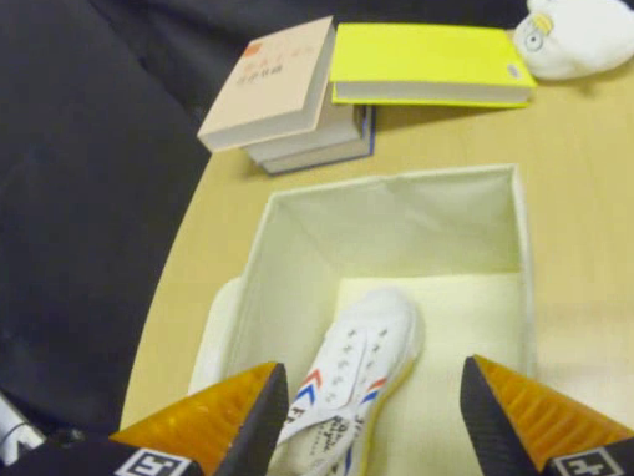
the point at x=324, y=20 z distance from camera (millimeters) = 568
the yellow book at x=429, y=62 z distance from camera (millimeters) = 449
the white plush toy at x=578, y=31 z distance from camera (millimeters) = 355
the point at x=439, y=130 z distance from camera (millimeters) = 495
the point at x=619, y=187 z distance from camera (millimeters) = 332
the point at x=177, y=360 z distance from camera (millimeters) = 470
